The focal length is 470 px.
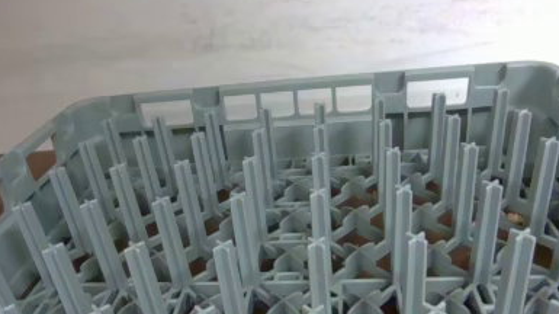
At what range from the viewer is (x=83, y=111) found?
51.9cm

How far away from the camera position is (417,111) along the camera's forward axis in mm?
495

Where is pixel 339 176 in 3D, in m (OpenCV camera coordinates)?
(0.060, 0.021, 0.484)

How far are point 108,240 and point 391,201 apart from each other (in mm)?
218

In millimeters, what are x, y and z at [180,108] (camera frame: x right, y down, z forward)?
(-114, -55, 548)

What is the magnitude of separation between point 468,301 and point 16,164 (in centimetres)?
38.4

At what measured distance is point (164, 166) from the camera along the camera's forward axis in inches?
19.66

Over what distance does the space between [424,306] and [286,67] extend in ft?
1.302

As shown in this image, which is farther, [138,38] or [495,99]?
[138,38]

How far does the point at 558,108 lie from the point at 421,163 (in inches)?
5.10

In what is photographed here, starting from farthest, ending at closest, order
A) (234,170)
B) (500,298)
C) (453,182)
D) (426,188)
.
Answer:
(234,170)
(426,188)
(453,182)
(500,298)

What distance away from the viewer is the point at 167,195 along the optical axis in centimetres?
47.3

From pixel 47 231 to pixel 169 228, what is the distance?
0.557ft

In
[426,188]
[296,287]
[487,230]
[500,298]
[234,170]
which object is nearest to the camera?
[500,298]

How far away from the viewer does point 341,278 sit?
1.131ft

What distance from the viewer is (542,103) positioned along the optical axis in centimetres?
46.2

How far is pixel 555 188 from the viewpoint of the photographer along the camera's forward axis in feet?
1.379

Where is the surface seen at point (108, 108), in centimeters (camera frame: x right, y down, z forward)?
(-19.2, -5.4, 52.9)

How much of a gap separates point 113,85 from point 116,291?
35.8 cm

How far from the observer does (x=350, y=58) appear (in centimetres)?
59.6

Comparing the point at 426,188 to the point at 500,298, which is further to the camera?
the point at 426,188

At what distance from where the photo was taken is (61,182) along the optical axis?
1.340 feet

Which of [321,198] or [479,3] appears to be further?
[479,3]
